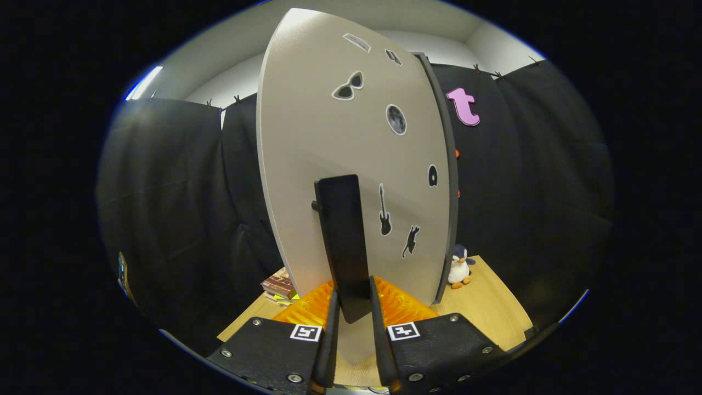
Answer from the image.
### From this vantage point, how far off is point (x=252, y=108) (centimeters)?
Maybe 80.7 cm.

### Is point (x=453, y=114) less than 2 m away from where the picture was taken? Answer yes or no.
yes

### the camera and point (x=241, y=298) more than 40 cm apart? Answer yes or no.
yes

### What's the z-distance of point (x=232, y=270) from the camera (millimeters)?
Roughly 782 mm from the viewpoint.

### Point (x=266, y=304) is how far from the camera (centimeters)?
Its depth is about 57.8 cm.

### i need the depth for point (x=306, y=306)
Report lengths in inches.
Approximately 3.7 in.

